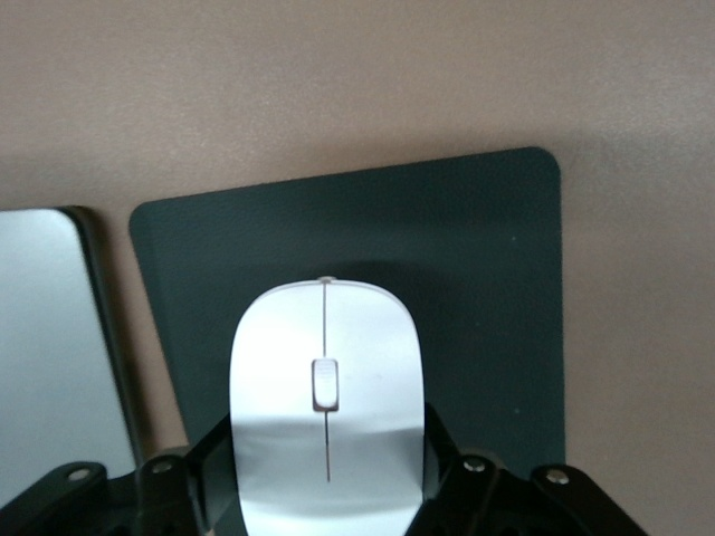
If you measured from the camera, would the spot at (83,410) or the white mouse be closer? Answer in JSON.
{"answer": "white mouse"}
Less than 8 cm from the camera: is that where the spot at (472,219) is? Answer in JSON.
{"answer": false}
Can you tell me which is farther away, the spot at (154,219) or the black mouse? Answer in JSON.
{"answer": null}
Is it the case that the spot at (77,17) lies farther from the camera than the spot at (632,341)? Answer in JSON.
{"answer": false}
